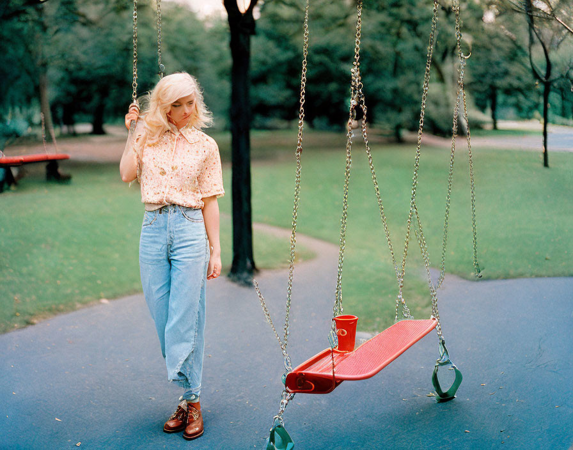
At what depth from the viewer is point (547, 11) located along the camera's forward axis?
17.7 feet

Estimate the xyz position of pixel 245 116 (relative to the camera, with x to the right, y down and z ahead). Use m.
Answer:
(-0.42, -1.11, 5.73)

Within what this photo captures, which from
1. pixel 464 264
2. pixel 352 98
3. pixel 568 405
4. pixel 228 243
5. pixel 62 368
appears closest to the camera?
pixel 352 98

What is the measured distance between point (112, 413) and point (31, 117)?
7427 millimetres

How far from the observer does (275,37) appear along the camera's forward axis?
12.6 meters

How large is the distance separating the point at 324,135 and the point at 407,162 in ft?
9.14

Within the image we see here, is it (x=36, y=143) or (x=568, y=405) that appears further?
(x=36, y=143)

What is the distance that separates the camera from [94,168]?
11055 millimetres

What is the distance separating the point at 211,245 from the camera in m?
2.78

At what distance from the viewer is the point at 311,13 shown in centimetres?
1180

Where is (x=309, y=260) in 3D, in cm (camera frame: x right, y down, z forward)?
(30, 45, 719)

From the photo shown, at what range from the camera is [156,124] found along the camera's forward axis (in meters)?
2.60

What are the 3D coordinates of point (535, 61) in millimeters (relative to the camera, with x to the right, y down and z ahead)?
(2772, -1825, 6254)

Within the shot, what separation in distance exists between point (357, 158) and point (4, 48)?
23.1ft

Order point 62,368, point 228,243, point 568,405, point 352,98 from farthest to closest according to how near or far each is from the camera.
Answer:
point 228,243 > point 62,368 > point 568,405 > point 352,98

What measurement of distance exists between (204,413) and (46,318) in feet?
8.26

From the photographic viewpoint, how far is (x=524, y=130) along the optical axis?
6.86 meters

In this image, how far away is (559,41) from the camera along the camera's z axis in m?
5.73

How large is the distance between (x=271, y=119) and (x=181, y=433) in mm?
11486

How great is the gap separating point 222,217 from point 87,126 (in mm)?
3653

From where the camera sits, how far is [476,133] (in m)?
7.90

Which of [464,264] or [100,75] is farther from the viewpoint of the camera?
[100,75]

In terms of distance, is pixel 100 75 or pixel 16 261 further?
pixel 100 75
